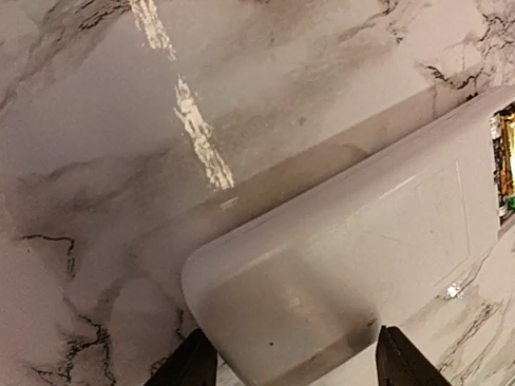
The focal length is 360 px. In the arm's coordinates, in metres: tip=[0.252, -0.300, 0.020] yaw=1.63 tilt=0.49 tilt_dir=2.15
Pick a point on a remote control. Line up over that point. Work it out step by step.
Remote control: at (370, 249)
Spot straight below the gripper: (296, 346)
Offset right in the picture ≈ 0.019 m
Offset up in the picture ≈ 0.030 m
Picture right, in the arm's axes = (cos(yaw), sin(yaw)) = (cos(1.63), sin(1.63)) = (-0.059, 0.998)
Picture up, in the arm's axes = (-sin(yaw), cos(yaw)) = (-0.998, -0.059)
Move = offset right × picture right + offset up × picture up = 0.019 × (-0.059, 0.998) + 0.030 × (-0.998, -0.059) = (-0.031, 0.017) m
New position = tip + move = (0.252, -0.300) + (-0.031, 0.017) = (0.221, -0.283) m
Length of the move = √((-0.031)² + 0.017²) = 0.035 m
Lined up already (within 0.02 m)? 0.035 ≥ 0.02, so no
